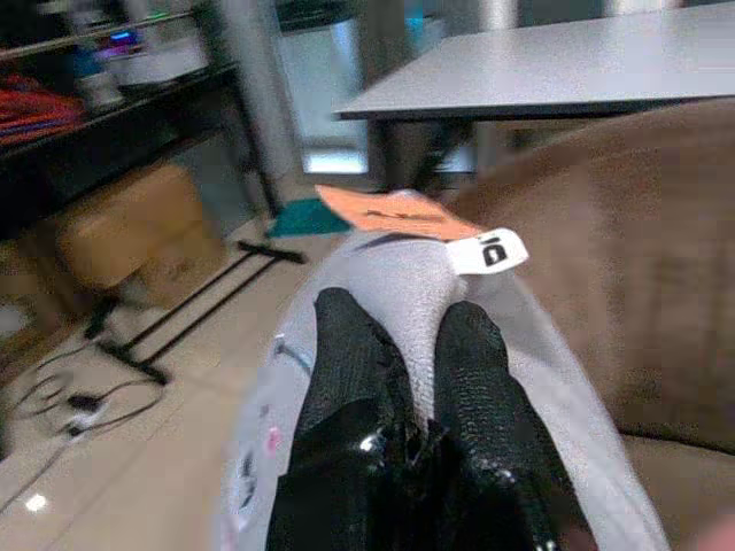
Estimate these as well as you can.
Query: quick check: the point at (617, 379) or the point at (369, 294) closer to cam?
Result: the point at (369, 294)
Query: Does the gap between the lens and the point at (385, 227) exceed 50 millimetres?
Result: yep
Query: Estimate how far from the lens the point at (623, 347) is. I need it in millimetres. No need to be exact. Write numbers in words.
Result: five hundred nine millimetres
